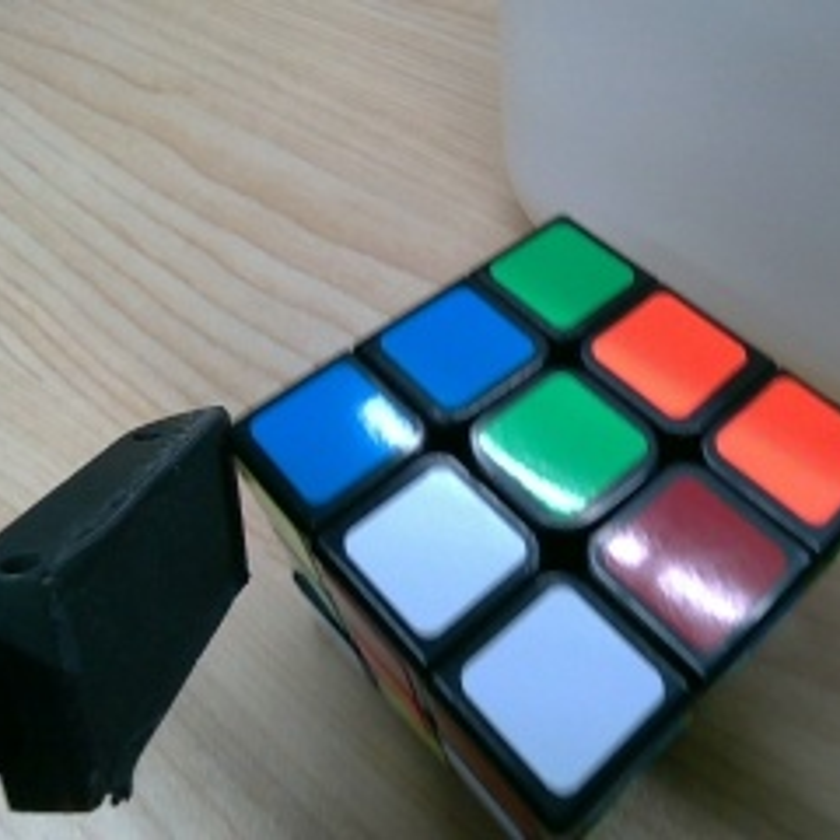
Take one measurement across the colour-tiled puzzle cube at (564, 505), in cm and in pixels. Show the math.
True size: about 4.9 cm
Endpoints: (382, 332), (732, 664)
Size in pixels = sqrt((732 - 382)^2 + (664 - 332)^2) = 482 px
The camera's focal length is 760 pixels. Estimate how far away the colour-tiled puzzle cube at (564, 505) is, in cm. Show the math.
Distance = focal length * true size / size in pixels = 760 * 4.9 / 482 = 7.7 cm
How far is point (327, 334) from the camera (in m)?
0.169
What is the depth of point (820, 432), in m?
0.079
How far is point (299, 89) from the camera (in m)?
0.221
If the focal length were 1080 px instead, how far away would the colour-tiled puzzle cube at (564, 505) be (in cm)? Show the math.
Distance = focal length * true size / size in pixels = 1080 * 4.9 / 482 = 11.0 cm
